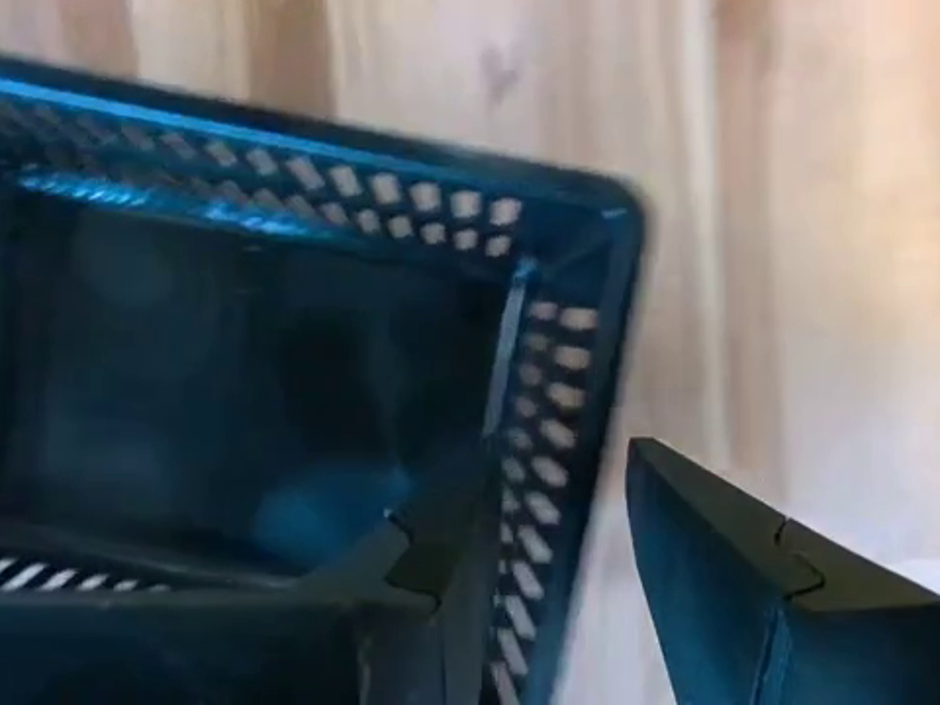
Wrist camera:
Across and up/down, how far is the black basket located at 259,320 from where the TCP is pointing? Move 7.0 centimeters to the left and 1.4 centimeters up.
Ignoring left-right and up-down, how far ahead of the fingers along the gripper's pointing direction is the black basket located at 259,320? That'd be 4.4 centimeters.
